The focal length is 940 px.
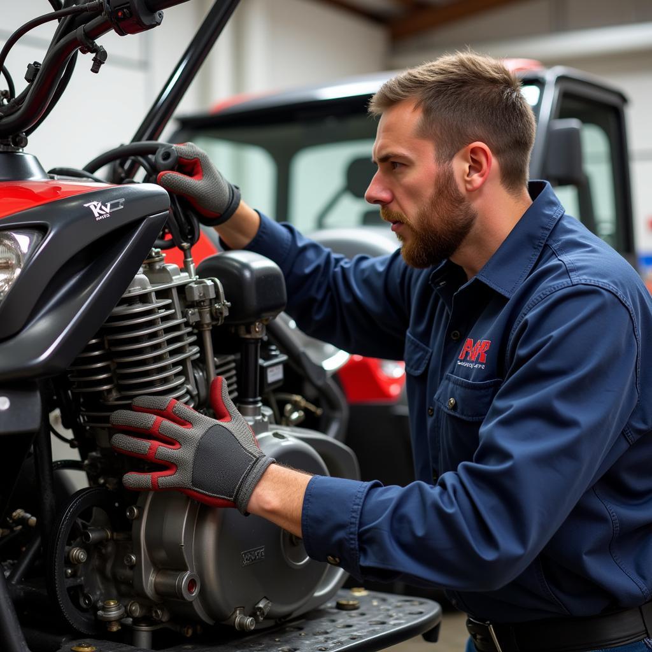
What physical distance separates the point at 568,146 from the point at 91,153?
376 centimetres

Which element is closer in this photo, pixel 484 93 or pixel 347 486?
pixel 347 486

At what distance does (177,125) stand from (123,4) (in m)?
2.62

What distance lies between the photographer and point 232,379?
1.64 meters

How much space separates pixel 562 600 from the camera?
145 centimetres

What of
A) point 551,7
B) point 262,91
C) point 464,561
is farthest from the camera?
point 551,7

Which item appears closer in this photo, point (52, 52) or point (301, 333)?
point (52, 52)

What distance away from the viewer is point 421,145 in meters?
1.58

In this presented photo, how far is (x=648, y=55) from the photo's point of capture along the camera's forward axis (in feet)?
30.8

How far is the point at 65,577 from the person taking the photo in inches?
55.8

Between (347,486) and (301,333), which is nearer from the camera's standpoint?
(347,486)

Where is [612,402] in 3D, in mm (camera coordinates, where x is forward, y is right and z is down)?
(1312, 399, 107)

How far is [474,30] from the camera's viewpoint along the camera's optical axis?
10.5 metres

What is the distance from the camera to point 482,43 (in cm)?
1034

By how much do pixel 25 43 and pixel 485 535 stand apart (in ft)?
15.3

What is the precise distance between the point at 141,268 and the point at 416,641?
1.84 metres

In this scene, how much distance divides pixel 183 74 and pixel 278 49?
677cm

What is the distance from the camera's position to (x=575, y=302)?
4.45 ft

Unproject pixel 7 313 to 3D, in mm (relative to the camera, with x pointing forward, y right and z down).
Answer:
(1110, -376, -15)

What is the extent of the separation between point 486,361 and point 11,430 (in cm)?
73

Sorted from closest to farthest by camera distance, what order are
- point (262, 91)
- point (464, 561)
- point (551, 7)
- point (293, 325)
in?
1. point (464, 561)
2. point (293, 325)
3. point (262, 91)
4. point (551, 7)

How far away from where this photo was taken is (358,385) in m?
2.81

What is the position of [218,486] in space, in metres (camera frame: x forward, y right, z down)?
(1.34, -0.15, 0.23)
